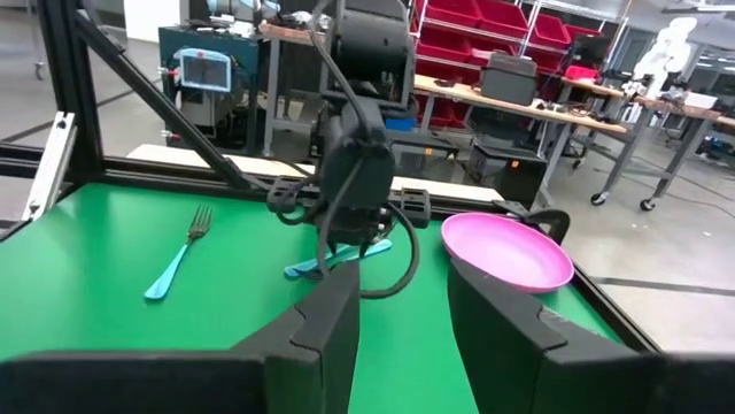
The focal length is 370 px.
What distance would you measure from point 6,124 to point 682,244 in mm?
5071

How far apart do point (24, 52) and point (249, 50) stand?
3708 mm

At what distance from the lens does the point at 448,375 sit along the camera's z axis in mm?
358

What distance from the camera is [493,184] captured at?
8.204ft

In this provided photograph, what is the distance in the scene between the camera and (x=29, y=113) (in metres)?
2.77

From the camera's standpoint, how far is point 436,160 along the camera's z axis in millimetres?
2424

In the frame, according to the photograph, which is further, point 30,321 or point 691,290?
point 691,290

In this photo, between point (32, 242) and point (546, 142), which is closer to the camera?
point (32, 242)

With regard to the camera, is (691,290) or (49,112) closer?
(691,290)

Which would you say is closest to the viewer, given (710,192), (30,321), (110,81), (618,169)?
(30,321)

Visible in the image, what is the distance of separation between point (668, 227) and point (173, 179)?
3.94 m

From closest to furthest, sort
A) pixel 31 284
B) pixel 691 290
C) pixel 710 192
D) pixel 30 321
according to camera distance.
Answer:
pixel 30 321
pixel 31 284
pixel 691 290
pixel 710 192

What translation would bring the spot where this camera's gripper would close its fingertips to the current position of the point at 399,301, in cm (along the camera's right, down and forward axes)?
(2.5, 9.2, 33.2)

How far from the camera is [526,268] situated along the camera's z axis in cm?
54.7

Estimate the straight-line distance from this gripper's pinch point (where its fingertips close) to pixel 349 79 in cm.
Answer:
25.7

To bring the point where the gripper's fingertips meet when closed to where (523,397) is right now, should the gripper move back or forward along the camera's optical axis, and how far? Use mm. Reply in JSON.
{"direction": "back", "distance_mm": 45}

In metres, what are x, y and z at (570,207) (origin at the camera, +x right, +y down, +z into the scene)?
(1.749, -0.007, 3.215)

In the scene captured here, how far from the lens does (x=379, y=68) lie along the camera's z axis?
0.32 meters

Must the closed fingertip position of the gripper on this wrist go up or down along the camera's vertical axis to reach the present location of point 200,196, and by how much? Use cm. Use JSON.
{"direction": "up", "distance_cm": 3.8}

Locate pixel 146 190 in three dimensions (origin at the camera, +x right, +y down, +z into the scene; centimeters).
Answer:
(-33.8, -2.7, 56.0)

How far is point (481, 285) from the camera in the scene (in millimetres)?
85

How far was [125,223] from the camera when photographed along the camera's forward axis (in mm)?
477

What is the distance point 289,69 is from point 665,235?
3.29 meters

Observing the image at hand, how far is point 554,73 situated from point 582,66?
0.40 meters

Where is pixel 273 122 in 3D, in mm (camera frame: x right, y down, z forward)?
(-687, -619, 2682)

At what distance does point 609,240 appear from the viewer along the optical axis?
2759 mm

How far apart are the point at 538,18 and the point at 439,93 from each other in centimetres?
191.9
